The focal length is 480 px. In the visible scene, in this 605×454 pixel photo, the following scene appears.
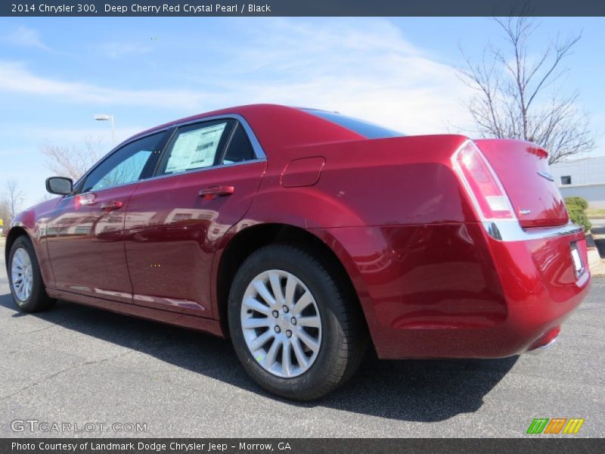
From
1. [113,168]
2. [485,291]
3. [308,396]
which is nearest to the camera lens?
[485,291]

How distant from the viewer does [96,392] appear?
2.71 m

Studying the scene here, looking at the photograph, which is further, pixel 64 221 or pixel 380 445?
pixel 64 221

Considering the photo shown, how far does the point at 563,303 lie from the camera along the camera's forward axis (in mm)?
2217

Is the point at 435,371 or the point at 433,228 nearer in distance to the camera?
the point at 433,228

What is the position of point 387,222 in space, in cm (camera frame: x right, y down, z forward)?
(39, -2, 219)

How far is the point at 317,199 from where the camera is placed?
2.40m

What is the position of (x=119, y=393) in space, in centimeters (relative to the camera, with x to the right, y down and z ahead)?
(-102, 93, 269)

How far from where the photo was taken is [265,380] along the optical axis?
260 centimetres

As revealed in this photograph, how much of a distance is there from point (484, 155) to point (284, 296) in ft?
4.00

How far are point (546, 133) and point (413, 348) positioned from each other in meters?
10.3

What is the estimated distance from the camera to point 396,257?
7.09 ft

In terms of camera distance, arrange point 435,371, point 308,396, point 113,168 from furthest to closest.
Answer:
point 113,168
point 435,371
point 308,396

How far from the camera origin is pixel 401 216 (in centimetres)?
215

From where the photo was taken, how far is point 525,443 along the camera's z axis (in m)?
2.05

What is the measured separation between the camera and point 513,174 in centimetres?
231

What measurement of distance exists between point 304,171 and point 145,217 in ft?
4.40

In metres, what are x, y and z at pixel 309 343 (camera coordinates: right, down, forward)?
(0.04, 0.59, 2.44)

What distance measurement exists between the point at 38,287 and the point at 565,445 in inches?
177

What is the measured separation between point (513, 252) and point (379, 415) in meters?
1.02

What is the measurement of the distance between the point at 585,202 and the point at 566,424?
14.2m

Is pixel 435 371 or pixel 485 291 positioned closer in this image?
pixel 485 291

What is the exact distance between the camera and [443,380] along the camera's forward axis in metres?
2.78
